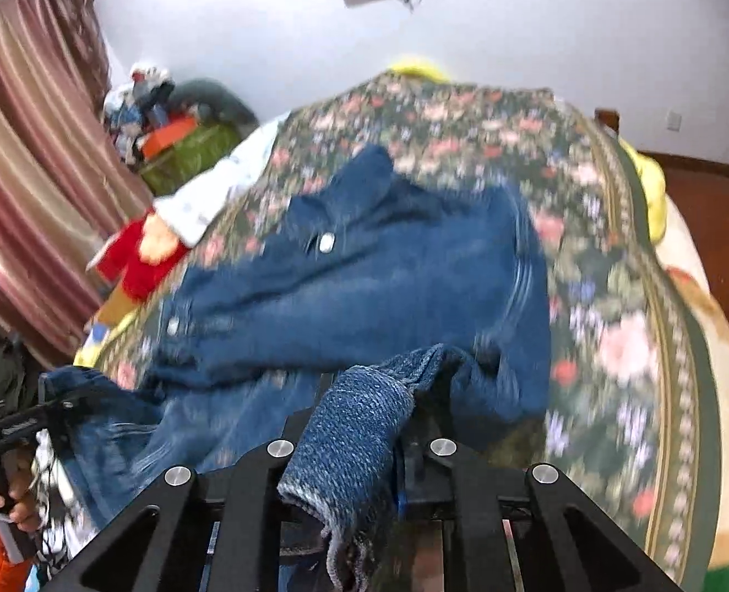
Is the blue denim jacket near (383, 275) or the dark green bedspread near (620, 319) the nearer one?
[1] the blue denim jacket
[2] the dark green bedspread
2
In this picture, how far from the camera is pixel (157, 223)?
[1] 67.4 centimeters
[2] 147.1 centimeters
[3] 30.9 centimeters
1
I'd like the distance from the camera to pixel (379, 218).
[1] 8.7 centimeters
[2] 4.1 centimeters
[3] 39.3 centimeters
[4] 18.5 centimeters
3
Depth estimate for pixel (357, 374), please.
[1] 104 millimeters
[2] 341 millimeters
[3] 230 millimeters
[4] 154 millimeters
1
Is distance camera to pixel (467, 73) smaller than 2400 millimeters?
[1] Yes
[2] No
1
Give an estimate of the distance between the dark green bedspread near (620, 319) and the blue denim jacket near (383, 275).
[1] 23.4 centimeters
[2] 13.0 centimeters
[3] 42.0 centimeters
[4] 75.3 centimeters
1
